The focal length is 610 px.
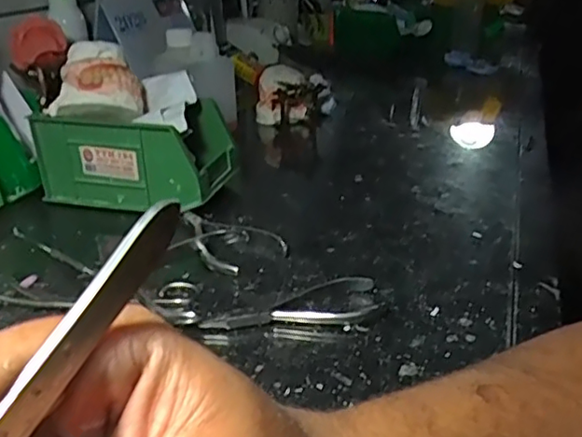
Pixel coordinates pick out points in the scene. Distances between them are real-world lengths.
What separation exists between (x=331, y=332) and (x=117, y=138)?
11.36 inches

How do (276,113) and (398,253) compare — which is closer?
(398,253)

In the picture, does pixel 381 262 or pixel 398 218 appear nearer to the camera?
pixel 381 262

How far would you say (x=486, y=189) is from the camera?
619mm

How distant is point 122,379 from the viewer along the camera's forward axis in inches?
5.69

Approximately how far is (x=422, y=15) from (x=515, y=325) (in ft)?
3.66

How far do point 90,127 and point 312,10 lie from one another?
3.422ft

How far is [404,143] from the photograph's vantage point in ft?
2.52

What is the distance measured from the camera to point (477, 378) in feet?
0.76

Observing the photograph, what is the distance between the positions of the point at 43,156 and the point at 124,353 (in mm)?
498

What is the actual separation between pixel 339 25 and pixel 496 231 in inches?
40.63

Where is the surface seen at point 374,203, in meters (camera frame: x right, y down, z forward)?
(0.082, -0.015, 0.596)

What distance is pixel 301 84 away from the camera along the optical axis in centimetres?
81.8

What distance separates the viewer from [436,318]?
409 millimetres

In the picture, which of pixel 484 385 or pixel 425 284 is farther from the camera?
pixel 425 284

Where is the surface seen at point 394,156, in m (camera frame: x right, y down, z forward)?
(0.124, -0.074, 0.726)

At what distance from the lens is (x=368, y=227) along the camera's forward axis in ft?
1.79

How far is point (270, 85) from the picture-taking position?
0.84 meters

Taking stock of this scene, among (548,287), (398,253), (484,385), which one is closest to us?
(484,385)

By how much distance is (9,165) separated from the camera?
0.59 m

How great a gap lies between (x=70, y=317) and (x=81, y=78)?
0.48 meters

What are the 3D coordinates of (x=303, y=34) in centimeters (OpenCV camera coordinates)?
(3.1, -44.0, 147.6)

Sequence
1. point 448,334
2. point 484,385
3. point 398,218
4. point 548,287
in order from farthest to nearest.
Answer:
1. point 398,218
2. point 548,287
3. point 448,334
4. point 484,385
